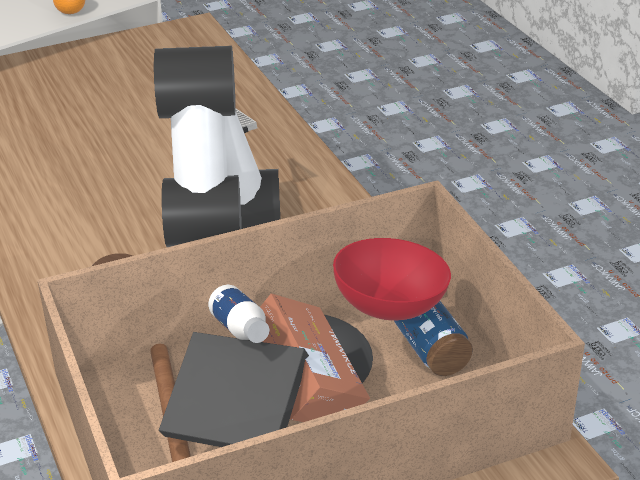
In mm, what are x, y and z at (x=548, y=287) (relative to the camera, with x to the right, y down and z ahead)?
(538, 112, 2820)

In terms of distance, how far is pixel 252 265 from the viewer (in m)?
1.721

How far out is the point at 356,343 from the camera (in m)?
1.717

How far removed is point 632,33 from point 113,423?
2237 mm

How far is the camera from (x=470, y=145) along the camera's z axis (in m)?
3.332

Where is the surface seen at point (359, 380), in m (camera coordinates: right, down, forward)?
(0.052, 0.185, 1.580)

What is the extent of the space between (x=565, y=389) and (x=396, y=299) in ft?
0.963

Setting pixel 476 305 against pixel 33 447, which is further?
pixel 33 447

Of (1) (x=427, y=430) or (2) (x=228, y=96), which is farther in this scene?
(2) (x=228, y=96)

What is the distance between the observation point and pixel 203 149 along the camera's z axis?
5.544 ft

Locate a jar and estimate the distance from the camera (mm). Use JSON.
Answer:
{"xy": [438, 340], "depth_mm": 1648}

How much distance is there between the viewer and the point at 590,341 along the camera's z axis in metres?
2.663

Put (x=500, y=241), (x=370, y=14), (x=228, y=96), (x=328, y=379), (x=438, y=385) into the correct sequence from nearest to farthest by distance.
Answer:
1. (x=438, y=385)
2. (x=328, y=379)
3. (x=228, y=96)
4. (x=500, y=241)
5. (x=370, y=14)

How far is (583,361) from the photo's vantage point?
261.1cm

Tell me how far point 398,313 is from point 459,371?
14.7 centimetres

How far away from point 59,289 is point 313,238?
370mm

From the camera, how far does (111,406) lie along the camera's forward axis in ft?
5.399

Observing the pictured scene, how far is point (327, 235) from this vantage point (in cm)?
174.5

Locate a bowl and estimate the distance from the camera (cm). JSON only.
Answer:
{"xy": [391, 277], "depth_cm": 173.9}
